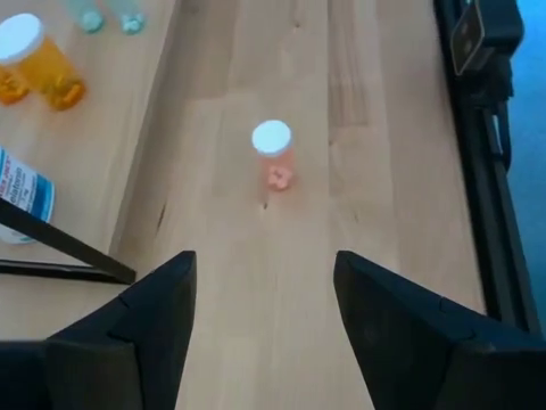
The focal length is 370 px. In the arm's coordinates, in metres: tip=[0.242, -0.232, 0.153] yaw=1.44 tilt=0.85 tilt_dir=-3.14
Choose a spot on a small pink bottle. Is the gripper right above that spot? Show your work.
Small pink bottle: pixel (271, 141)
Where the gripper would land: (283, 346)
Gap right in the picture ≈ 0.002 m
Gap up in the picture ≈ 0.121 m
Picture right, in the arm's axes = (cos(yaw), sin(yaw)) = (cos(1.44), sin(1.44)) = (0.130, 0.991)
Picture up, in the arm's axes = (-sin(yaw), cos(yaw)) = (-0.991, 0.130)
Move = gap right × picture right + gap up × picture up = 0.002 × (0.130, 0.991) + 0.121 × (-0.991, 0.130) = (-0.120, 0.018) m
Goal = tip + move = (0.242, -0.232) + (-0.120, 0.018) = (0.122, -0.214) m
Distance to move = √((-0.120)² + 0.018²) = 0.121 m
Lined up (within 0.02 m)? 0.121 ≥ 0.02, so no
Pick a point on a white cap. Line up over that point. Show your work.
White cap: pixel (16, 38)
Where the gripper would land: (283, 346)
Gap right in the picture ≈ -0.180 m
Gap up in the picture ≈ 0.206 m
Picture right, in the arm's axes = (cos(yaw), sin(yaw)) = (cos(1.44), sin(1.44)) = (0.130, 0.991)
Picture up, in the arm's axes = (-sin(yaw), cos(yaw)) = (-0.991, 0.130)
Move = gap right × picture right + gap up × picture up = -0.180 × (0.130, 0.991) + 0.206 × (-0.991, 0.130) = (-0.228, -0.152) m
Goal = tip + move = (0.242, -0.232) + (-0.228, -0.152) = (0.014, -0.384) m
Distance to move = √((-0.228)² + (-0.152)²) = 0.274 m
Lined up before moving (within 0.02 m)? 0.274 ≥ 0.02, so no
